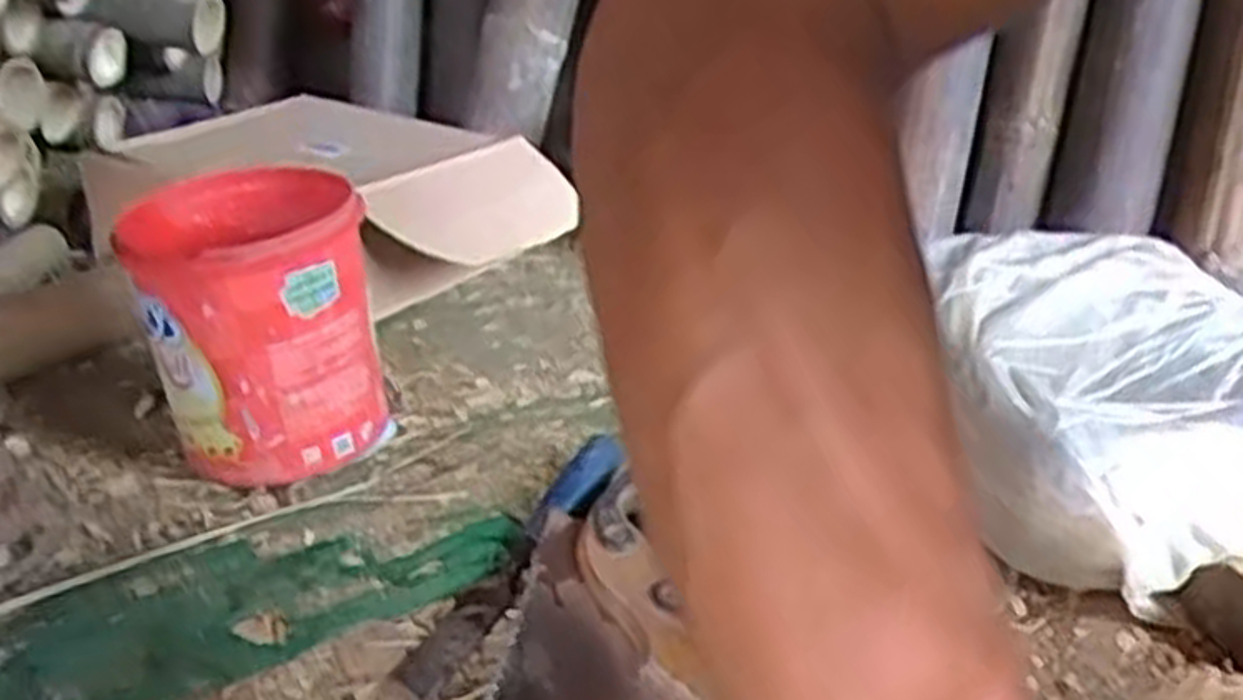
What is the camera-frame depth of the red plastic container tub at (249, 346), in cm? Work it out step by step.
Opposite edges: (249, 167), (249, 486)
Real span across the line of sight ≈ 20.1 cm
Span in pixels = 486 − 167 = 319 px
Focal length ≈ 1220 px
Distance = focal length × real span ÷ span in pixels = 1220 × 20.1 ÷ 319 = 76.9 cm
